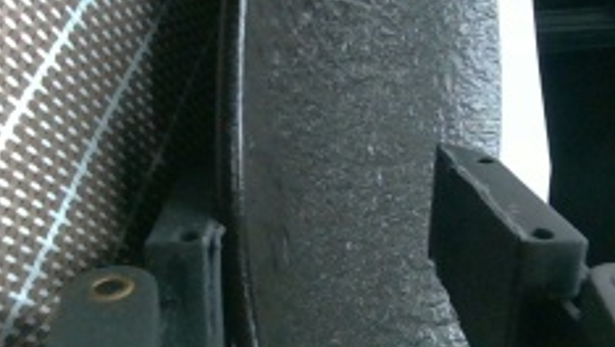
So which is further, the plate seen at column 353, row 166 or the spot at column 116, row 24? The plate seen at column 353, row 166.
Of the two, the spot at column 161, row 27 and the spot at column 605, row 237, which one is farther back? The spot at column 605, row 237.
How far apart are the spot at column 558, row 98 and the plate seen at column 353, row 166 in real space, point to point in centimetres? 152.1cm.
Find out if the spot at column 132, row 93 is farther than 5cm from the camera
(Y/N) Y.
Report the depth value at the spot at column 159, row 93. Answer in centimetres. 9.3cm.
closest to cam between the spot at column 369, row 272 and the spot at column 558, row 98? The spot at column 369, row 272.
